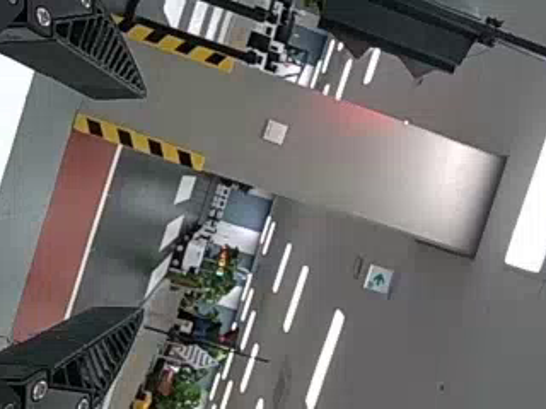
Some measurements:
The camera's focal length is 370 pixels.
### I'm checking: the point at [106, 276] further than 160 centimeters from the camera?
yes

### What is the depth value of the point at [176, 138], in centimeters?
approx. 219.5 centimeters

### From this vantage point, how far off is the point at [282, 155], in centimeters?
approx. 225.7 centimeters

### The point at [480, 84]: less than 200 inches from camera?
yes

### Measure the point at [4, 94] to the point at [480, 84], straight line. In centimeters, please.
approx. 328.8 centimeters

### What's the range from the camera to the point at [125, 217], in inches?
approx. 141.5 inches

